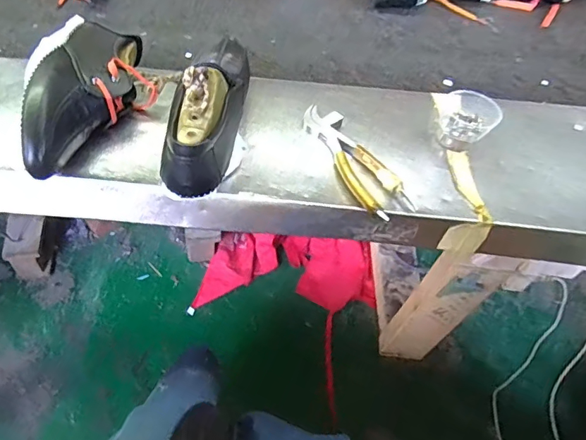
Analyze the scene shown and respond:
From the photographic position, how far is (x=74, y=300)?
107.4 cm

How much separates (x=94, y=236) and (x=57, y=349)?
321mm

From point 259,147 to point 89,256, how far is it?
794 mm

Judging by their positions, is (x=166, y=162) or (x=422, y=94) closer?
(x=166, y=162)

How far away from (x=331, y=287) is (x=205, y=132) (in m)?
0.809

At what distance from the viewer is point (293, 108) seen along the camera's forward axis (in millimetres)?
617

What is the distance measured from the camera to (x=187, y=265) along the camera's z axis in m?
1.184

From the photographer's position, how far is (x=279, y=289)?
3.827ft

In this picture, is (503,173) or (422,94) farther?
(422,94)

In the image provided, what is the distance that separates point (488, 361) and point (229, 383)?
1.930 feet

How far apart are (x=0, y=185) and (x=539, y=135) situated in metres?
0.682

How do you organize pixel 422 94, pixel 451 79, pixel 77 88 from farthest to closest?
1. pixel 451 79
2. pixel 422 94
3. pixel 77 88

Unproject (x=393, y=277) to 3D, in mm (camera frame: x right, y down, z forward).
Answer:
(228, 137, 1149)

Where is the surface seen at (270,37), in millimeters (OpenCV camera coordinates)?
(-42, -299, 769)

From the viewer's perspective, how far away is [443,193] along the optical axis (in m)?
0.562

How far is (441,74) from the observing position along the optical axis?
30.38 inches

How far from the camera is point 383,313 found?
1.114 metres

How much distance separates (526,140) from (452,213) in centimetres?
18.4

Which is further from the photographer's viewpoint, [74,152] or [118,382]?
[118,382]

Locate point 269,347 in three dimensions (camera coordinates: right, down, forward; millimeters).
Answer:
(-63, 305, 1095)

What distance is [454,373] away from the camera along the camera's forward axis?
3.703 ft

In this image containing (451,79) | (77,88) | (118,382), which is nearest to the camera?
(77,88)

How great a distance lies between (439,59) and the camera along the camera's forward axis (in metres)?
0.788
